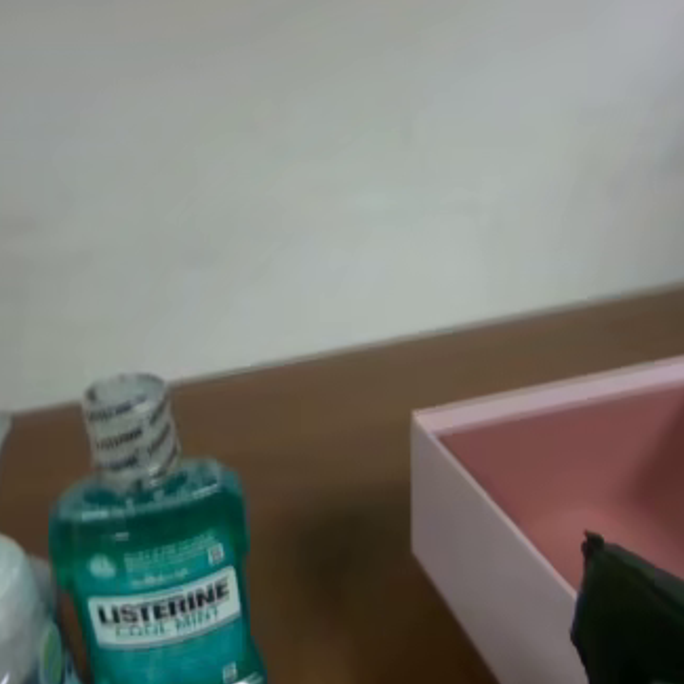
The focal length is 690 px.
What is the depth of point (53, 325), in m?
0.613
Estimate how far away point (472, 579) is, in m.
0.325
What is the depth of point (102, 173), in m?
0.574
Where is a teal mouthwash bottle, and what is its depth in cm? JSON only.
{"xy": [150, 518], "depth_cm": 24.7}
